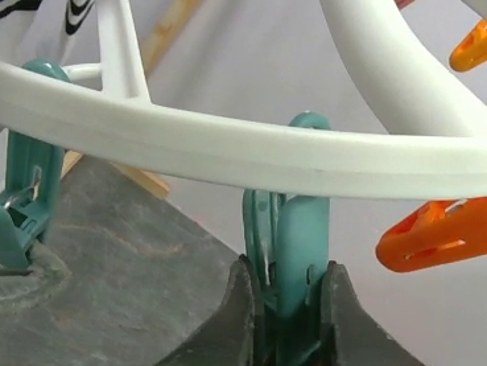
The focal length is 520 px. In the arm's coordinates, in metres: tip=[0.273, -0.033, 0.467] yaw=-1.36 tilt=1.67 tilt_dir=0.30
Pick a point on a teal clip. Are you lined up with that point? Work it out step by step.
Teal clip: at (300, 253)
Spot straight below the gripper: (298, 278)
Offset right in the picture ≈ -0.012 m
Offset up in the picture ≈ -0.010 m (measured in the arm's xy plane; from this camera angle, the point appears above the landing spot)
Picture right, in the arm's axes = (cos(yaw), sin(yaw)) = (cos(-1.36), sin(-1.36)) = (0.209, -0.978)
Picture up, in the arm's axes = (-sin(yaw), cos(yaw)) = (0.978, 0.209)
Move = offset right · picture right + offset up · picture up = -0.012 · (0.209, -0.978) + (-0.010) · (0.978, 0.209) = (-0.012, 0.010) m
Goal = tip + move = (0.273, -0.033) + (-0.012, 0.010) = (0.261, -0.023) m
Length of the move = √((-0.012)² + 0.010²) = 0.016 m
Lined up (within 0.02 m)? 0.016 < 0.02, so yes
